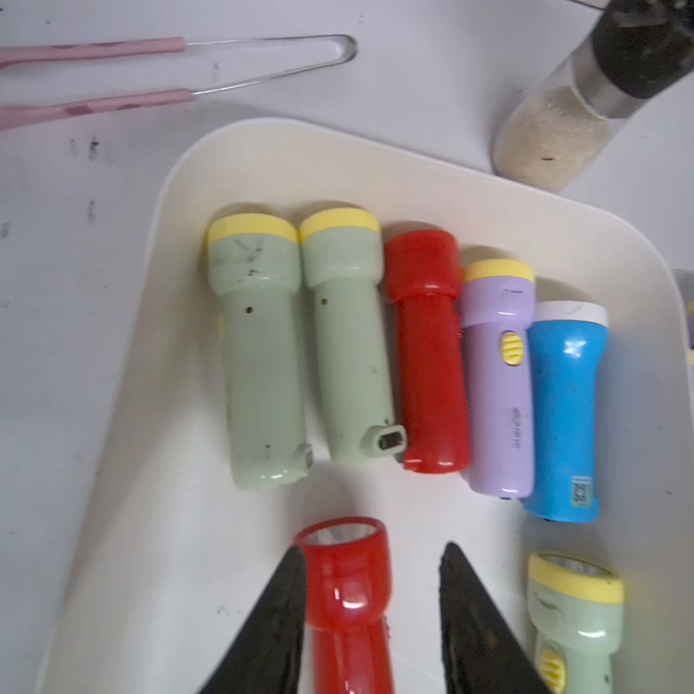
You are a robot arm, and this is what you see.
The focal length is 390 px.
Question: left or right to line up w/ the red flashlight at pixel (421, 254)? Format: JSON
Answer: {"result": "right"}

